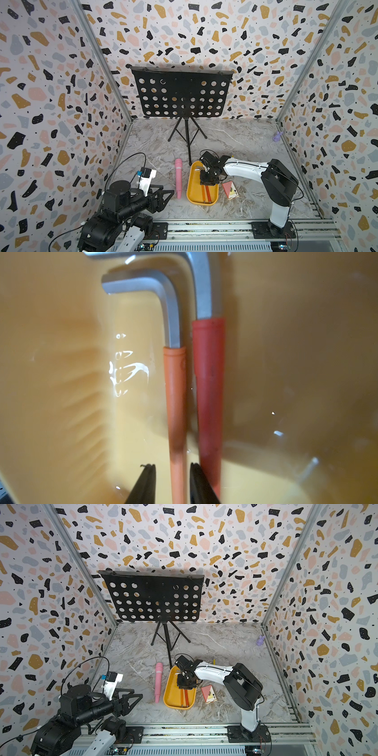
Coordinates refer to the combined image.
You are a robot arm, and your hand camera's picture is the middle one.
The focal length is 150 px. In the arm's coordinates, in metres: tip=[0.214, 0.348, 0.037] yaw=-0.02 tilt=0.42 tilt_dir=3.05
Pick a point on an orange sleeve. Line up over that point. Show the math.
Orange sleeve: at (175, 391)
Where the gripper would land: (174, 469)
Offset right in the image ≈ -0.001 m
Offset up in the image ≈ 0.051 m
Image right, in the arm's axes = (cos(yaw), sin(yaw)) = (cos(-0.02), sin(-0.02)) = (1.000, -0.020)
Image up, in the arm's axes = (-sin(yaw), cos(yaw)) = (0.020, 1.000)
Move = offset right * image right + offset up * image up = -0.001 * (1.000, -0.020) + 0.051 * (0.020, 1.000) = (0.000, 0.051) m
New position = tip + move = (0.214, 0.348) + (0.000, 0.051) = (0.214, 0.399) m
Distance to move = sqrt(0.000^2 + 0.051^2) = 0.051 m
Lined up already (within 0.02 m)? 0.051 >= 0.02, so no
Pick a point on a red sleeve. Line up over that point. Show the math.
Red sleeve: at (209, 379)
Where the gripper would land: (174, 469)
Offset right in the image ≈ 0.015 m
Offset up in the image ≈ 0.060 m
Image right, in the arm's axes = (cos(yaw), sin(yaw)) = (cos(-0.02), sin(-0.02)) = (1.000, -0.020)
Image up, in the arm's axes = (-sin(yaw), cos(yaw)) = (0.020, 1.000)
Move = offset right * image right + offset up * image up = 0.015 * (1.000, -0.020) + 0.060 * (0.020, 1.000) = (0.016, 0.060) m
New position = tip + move = (0.214, 0.348) + (0.016, 0.060) = (0.230, 0.408) m
Distance to move = sqrt(0.016^2 + 0.060^2) = 0.062 m
Lined up already (within 0.02 m)? 0.062 >= 0.02, so no
